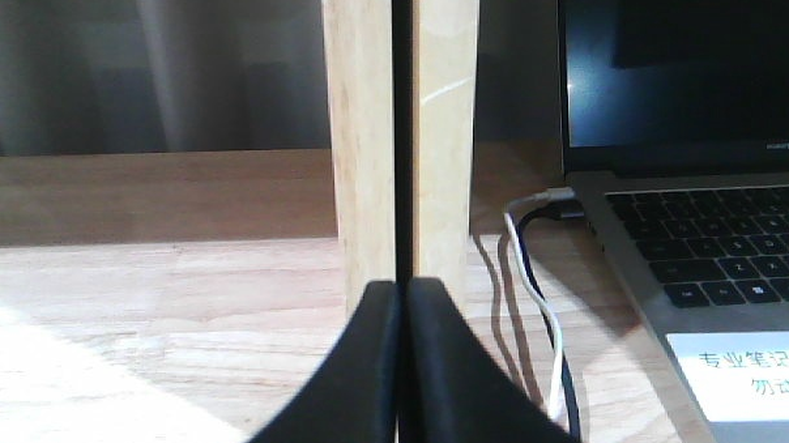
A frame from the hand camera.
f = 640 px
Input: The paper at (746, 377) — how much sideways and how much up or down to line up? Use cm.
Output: 15.4 right, 12.1 down
